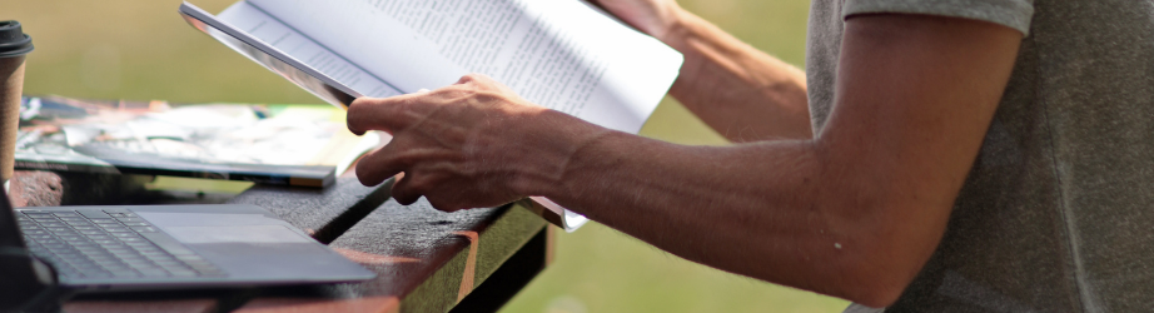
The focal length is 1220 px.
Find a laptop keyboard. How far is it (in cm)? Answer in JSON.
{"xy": [109, 247], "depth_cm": 93.9}
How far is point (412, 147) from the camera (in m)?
1.139
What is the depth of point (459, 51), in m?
1.279
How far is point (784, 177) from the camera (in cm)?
98.7
